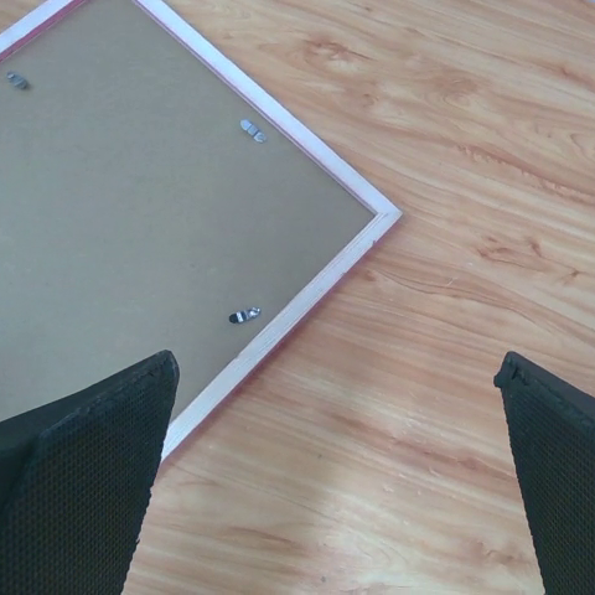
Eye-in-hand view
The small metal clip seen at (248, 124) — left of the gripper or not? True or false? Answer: true
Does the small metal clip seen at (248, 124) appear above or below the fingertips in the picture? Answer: above
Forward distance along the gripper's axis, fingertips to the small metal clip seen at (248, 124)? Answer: 30.5 cm
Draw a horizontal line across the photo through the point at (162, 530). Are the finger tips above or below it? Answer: above
